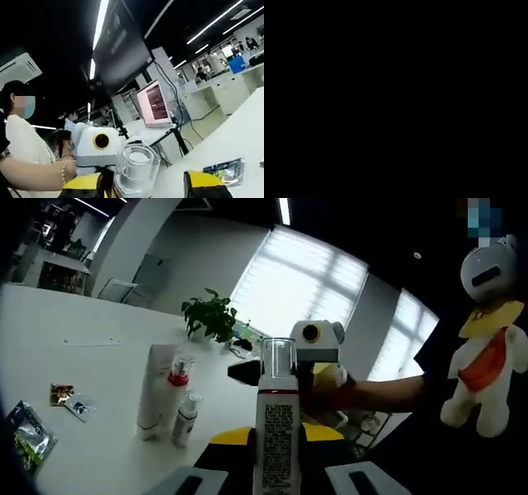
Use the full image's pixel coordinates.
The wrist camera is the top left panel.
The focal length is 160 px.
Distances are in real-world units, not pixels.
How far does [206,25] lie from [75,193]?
5.496m

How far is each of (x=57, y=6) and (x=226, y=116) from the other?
3.558 meters

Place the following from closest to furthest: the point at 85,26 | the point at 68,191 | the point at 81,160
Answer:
the point at 68,191 → the point at 81,160 → the point at 85,26

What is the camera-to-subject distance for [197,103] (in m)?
3.677

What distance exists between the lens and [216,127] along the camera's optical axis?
2519 mm

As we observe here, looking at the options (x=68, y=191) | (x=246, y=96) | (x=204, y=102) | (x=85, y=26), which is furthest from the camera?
(x=204, y=102)

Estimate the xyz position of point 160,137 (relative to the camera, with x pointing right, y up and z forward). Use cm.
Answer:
(12.7, -17.6, 70.0)

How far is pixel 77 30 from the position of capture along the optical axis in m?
2.532

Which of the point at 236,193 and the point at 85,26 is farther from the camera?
the point at 85,26

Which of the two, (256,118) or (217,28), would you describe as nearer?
(256,118)

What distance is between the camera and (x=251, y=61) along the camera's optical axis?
2059 mm

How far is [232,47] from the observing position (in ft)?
14.869

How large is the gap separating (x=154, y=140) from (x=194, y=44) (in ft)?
16.861

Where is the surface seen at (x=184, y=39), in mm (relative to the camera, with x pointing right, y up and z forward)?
(1685, 1959, 4776)

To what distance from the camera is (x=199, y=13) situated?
3.776 meters

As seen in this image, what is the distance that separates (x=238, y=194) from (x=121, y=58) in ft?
2.494

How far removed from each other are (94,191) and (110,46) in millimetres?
854

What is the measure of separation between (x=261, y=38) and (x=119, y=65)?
5.215 m

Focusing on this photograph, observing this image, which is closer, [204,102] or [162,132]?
[162,132]

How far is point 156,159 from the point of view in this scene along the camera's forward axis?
0.105 metres

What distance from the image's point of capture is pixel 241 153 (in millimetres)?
408

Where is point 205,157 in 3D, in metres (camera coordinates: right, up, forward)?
(0.283, -0.225, 0.536)

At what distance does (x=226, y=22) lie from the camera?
14.561ft
